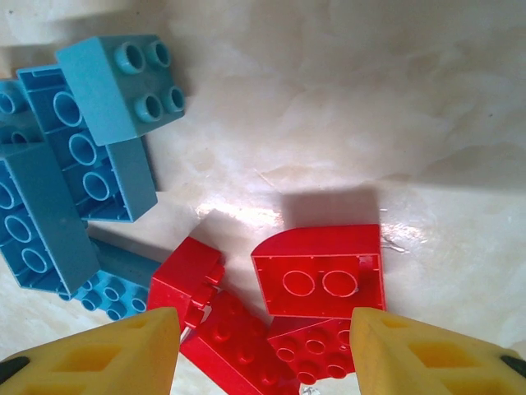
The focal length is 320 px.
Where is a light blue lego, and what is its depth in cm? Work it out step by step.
Position in the image: (108, 178)
Opposite edges: (58, 66), (131, 221)
Apparent size = √((131 − 58)² + (221 − 66)²) = 171 px
Actual size ≈ 6.4 cm
Depth = focal length × actual size / apparent size = 320 × 6.4 / 171 = 12.0 cm
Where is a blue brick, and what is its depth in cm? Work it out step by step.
Position in the image: (126, 94)
Opposite edges: (77, 101), (168, 66)
Apparent size = √((168 − 77)² + (101 − 66)²) = 97 px
Actual size ≈ 3.4 cm
Depth = focal length × actual size / apparent size = 320 × 3.4 / 97 = 11.2 cm
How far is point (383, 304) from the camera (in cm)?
11.7
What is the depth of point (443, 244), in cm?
12.5
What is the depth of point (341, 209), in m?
0.131
